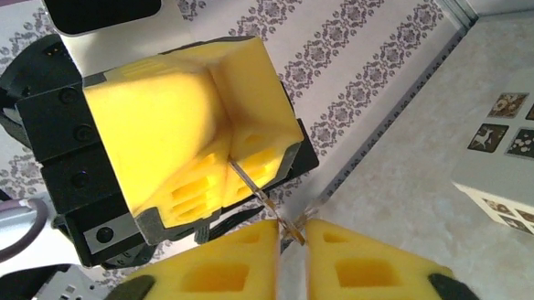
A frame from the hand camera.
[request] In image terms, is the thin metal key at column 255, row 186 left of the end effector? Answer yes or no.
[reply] Yes
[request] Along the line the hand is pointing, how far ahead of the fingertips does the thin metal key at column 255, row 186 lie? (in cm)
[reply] 1.9
